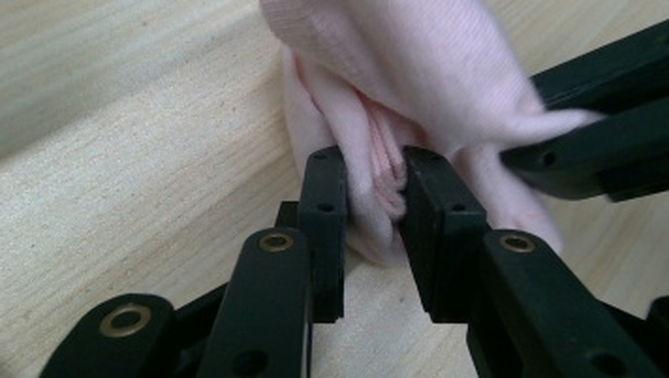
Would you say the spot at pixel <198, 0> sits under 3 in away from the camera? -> No.
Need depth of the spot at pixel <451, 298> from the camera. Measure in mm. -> 71 mm.
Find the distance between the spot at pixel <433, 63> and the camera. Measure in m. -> 0.066 m.
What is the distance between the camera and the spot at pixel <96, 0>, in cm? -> 10.8 cm.
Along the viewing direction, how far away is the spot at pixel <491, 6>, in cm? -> 16.5 cm.
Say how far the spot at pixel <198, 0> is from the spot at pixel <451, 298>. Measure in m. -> 0.107 m.
